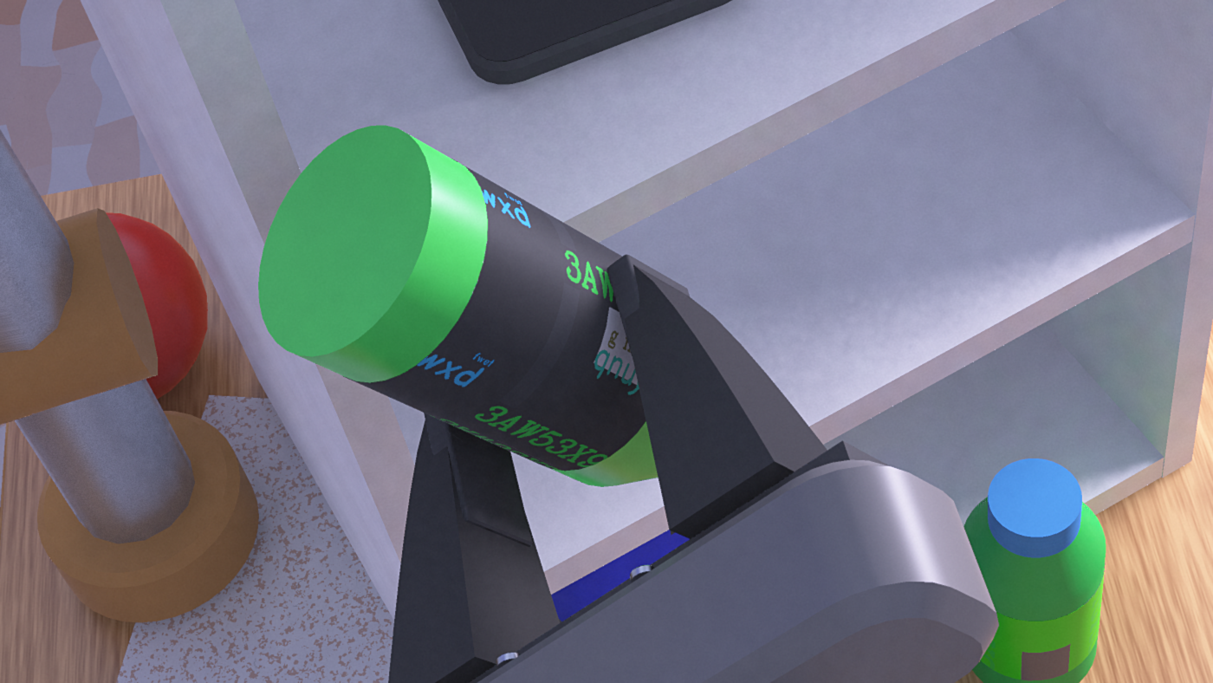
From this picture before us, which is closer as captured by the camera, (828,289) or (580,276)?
(580,276)

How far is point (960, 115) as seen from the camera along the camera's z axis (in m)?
0.711

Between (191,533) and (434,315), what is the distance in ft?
1.417

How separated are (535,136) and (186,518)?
321 millimetres

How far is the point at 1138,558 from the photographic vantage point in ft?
2.554

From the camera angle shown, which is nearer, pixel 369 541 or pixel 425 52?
pixel 425 52

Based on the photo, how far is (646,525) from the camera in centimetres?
63.9

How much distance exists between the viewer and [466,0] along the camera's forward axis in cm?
56.2

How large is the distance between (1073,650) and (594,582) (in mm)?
166

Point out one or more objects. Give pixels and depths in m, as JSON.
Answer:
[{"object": "bottle", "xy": [1039, 574], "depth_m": 0.693}]

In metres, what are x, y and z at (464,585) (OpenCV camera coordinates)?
(-0.028, 0.048, 0.417)

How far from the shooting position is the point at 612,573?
71.9 cm

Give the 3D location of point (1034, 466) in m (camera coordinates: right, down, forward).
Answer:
(0.140, 0.041, 0.695)

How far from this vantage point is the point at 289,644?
806mm

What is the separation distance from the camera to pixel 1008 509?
0.687 m

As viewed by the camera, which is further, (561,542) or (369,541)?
(369,541)

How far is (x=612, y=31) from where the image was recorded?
21.63 inches

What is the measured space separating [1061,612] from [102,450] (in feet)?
1.107
